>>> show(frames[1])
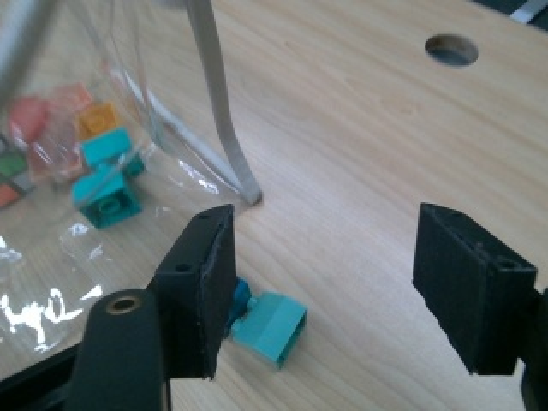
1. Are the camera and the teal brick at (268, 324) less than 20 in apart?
yes
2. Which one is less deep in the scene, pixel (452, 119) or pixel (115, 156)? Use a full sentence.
Pixel (452, 119) and pixel (115, 156) differ in depth, and the closer of them is pixel (115, 156).
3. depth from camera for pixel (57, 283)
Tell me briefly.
Pixel (57, 283) is at a depth of 9.4 in.
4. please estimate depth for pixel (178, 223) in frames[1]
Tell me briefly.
The depth of pixel (178, 223) in frames[1] is 10.1 in.
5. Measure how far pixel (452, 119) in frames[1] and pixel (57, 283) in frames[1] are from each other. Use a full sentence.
The Euclidean distance from pixel (452, 119) in frames[1] to pixel (57, 283) in frames[1] measures 12.2 in.
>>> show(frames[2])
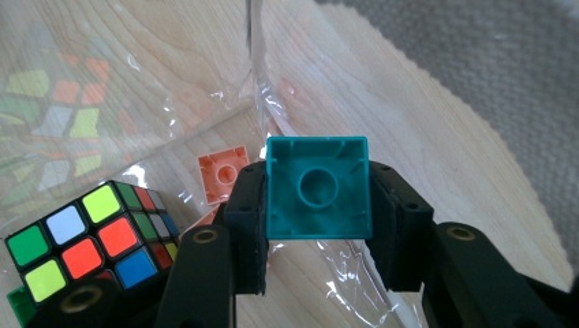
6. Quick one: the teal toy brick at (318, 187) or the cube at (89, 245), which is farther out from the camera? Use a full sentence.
Of the pair the cube at (89, 245) and the teal toy brick at (318, 187), the one farther out is the cube.
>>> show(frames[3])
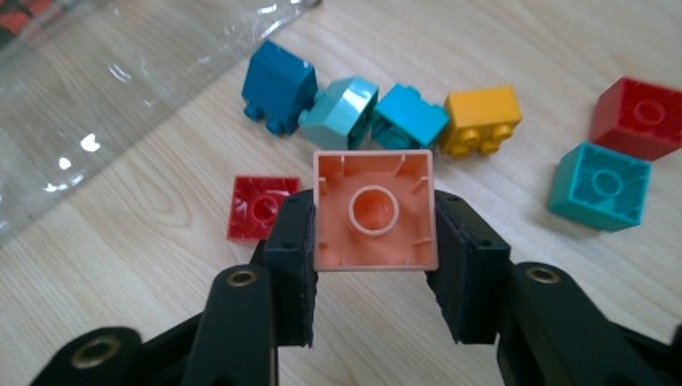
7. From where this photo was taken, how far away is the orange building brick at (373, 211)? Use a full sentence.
From where the picture was taken, the orange building brick at (373, 211) is about 3.9 in away.
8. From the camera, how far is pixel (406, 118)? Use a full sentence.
Judging by eye, pixel (406, 118) is 6.4 in from the camera.
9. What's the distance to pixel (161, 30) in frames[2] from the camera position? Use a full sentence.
Relative to the camera, pixel (161, 30) in frames[2] sits at a depth of 8.8 in.
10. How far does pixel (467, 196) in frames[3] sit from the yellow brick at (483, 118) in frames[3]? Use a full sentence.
The real-world distance between the yellow brick at (483, 118) in frames[3] and pixel (467, 196) in frames[3] is approximately 1.7 in.
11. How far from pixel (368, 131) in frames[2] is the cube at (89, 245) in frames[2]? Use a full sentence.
The distance from the cube at (89, 245) in frames[2] to pixel (368, 131) in frames[2] is 7.1 in.
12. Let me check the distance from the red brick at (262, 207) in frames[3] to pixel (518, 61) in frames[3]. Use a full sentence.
As the crow flies, the red brick at (262, 207) in frames[3] to pixel (518, 61) in frames[3] is 6.7 in.
